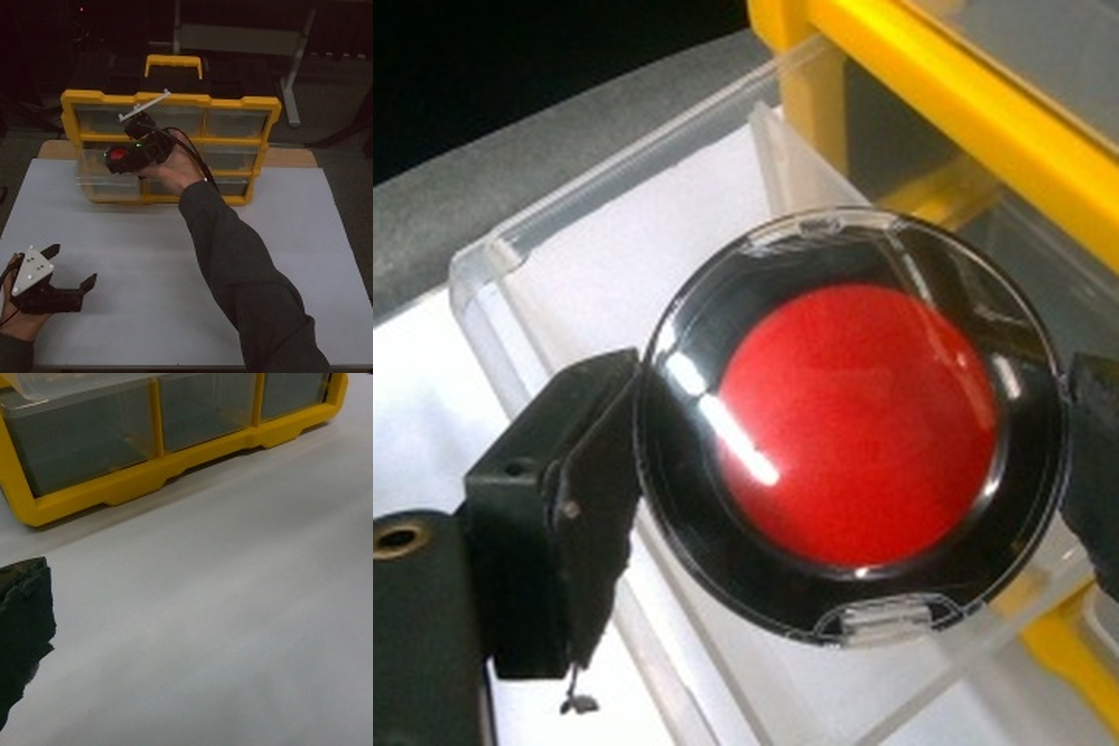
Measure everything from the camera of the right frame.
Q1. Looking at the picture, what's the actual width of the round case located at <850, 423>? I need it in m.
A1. 0.05

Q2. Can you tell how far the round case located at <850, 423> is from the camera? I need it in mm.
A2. 84

